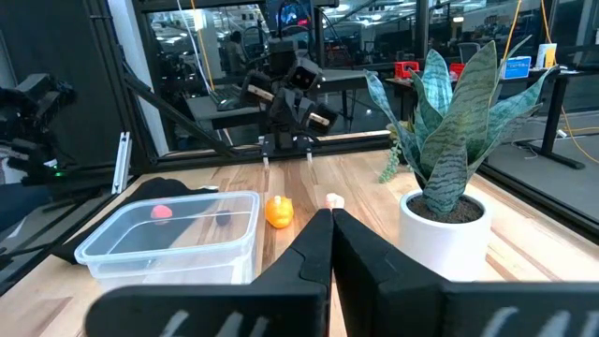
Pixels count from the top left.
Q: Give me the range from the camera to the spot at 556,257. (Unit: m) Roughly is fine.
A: Estimated at 0.35 metres.
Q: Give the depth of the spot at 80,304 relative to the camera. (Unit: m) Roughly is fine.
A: 0.34 metres, roughly.
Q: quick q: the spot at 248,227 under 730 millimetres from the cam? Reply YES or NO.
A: YES
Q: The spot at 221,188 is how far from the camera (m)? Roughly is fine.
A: Depth: 0.63 metres.
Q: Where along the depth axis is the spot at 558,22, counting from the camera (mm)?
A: Approximately 2897 millimetres.
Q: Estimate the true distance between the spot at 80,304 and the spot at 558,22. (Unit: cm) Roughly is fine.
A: Estimated: 403 centimetres.
